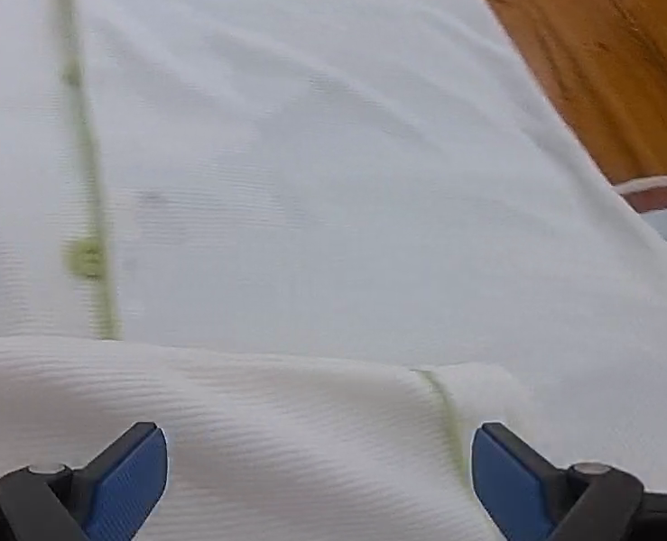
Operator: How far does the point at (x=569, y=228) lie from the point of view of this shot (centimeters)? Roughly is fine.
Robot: The camera is 35 cm from the point at (x=569, y=228).
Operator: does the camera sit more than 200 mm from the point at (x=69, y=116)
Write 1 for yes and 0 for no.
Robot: 1
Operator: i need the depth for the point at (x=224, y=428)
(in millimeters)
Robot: About 224 mm from the camera.
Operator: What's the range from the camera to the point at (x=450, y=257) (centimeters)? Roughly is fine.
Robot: The camera is 30 cm from the point at (x=450, y=257).
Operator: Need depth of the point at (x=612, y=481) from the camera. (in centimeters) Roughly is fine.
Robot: 10 cm.
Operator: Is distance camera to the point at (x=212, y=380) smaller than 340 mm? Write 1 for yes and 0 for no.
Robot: 1
